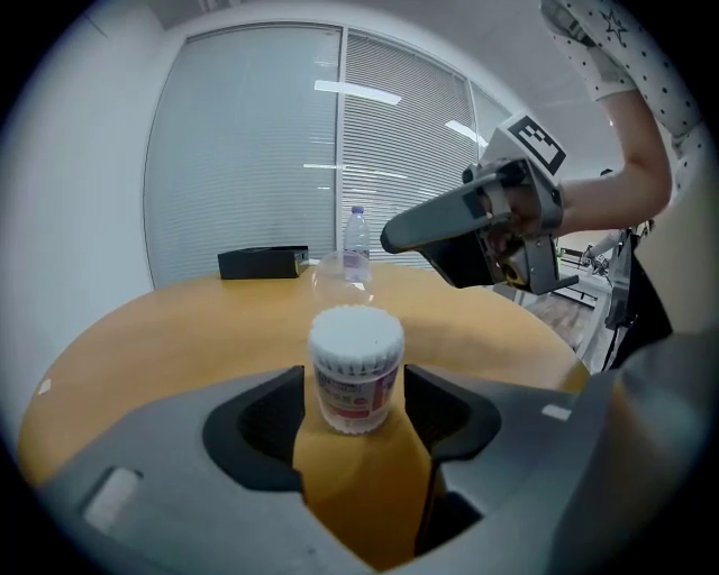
Depth-wise, which is further back, pixel x=291, y=133 or the black box located at x=261, y=262?
Answer: pixel x=291, y=133
Roughly how much farther back than pixel x=237, y=149 is pixel x=412, y=162? Answer in centimetres.
Answer: 30.5 centimetres
Estimate the distance that separates the upright cotton swab container located at x=356, y=370 and pixel x=237, y=149. Answer in centimetres.
Answer: 104.3 centimetres
how much further is pixel x=473, y=188 than the upright cotton swab container located at x=356, y=370 from the cam
Answer in centimetres.
Answer: 2.0 centimetres
Has pixel x=388, y=292 got more than 16 centimetres of space between it and the camera?
Answer: yes
Need depth of pixel x=438, y=248 from the camera. Answer in centimetres.
Answer: 15.9 centimetres
How far away does pixel x=463, y=298 sit from the point where this was shot? Answer in centimetres.
Answer: 34.6 centimetres
